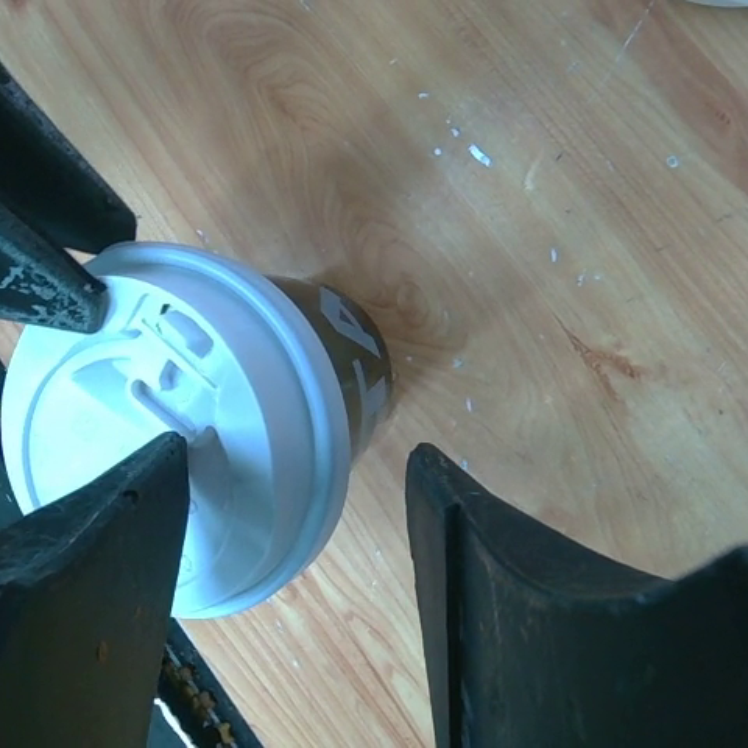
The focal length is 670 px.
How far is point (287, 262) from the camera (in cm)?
23.8
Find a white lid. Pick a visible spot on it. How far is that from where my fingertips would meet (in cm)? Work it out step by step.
Where the fingertips would meet: pixel (296, 451), depth: about 14.9 cm
White lid: pixel (204, 362), depth: about 13.4 cm
Forward = object depth - fingertip depth = 13.4 - 14.9 = -1.5 cm
Right of the fingertips: about -1.8 cm
Down from the fingertips: about -2.0 cm
Straight-line distance = sqrt(forward^2 + right^2 + down^2) = sqrt((-1.5)^2 + (-1.8)^2 + (-2.0)^2) = 3.1 cm
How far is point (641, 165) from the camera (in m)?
0.191
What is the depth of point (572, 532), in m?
0.217
